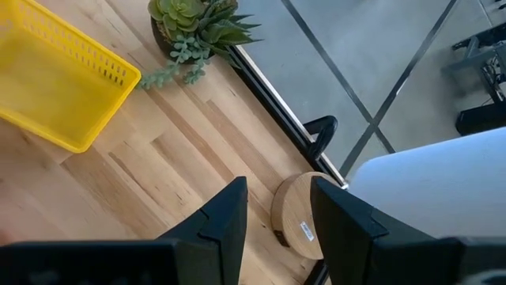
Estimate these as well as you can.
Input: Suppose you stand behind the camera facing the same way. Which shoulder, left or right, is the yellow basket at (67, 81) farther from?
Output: right
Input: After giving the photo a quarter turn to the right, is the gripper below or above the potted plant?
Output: below
